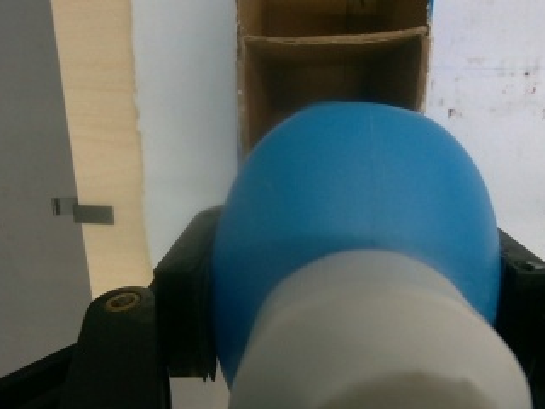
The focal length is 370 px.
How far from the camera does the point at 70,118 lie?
401 millimetres

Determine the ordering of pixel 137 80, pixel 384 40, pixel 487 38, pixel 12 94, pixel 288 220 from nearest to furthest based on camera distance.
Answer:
1. pixel 288 220
2. pixel 384 40
3. pixel 487 38
4. pixel 137 80
5. pixel 12 94

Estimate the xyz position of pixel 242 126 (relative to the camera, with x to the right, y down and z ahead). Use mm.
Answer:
(-16, -42, 204)

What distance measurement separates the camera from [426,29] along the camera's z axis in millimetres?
183

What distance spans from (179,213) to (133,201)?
0.186 ft

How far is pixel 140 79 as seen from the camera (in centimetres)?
37.2

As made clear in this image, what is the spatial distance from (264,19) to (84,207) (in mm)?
280

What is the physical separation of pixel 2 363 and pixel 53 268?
0.411 metres

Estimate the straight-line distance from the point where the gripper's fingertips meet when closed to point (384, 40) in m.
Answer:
0.126

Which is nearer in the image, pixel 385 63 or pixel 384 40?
pixel 384 40

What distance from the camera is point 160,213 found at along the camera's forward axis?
0.402 meters

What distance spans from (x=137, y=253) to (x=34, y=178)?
0.861 metres

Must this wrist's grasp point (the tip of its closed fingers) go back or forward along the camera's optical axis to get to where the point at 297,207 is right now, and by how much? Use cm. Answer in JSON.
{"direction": "back", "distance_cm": 3.9}

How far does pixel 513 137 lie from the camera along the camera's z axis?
0.341 m

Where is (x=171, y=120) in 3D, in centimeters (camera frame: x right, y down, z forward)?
(-10.0, -8.4, 37.7)

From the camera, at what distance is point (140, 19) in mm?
359

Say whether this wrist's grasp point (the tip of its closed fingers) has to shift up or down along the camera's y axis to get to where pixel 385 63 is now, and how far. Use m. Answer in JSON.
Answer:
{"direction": "up", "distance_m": 0.115}

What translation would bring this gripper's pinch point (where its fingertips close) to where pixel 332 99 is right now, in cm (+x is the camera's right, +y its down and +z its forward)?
(4.1, -10.8, 23.9)

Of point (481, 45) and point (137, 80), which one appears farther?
point (137, 80)

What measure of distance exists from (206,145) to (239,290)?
31.7 cm

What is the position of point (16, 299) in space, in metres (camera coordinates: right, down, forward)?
(-0.797, 0.295, 1.204)

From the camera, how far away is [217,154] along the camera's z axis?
0.378 metres

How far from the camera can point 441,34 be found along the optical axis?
0.327m

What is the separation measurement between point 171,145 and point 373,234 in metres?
0.343

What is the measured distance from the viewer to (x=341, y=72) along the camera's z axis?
1.124 feet

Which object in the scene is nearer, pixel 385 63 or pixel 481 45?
pixel 385 63

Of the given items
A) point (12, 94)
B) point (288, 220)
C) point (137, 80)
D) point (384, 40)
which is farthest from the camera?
point (12, 94)
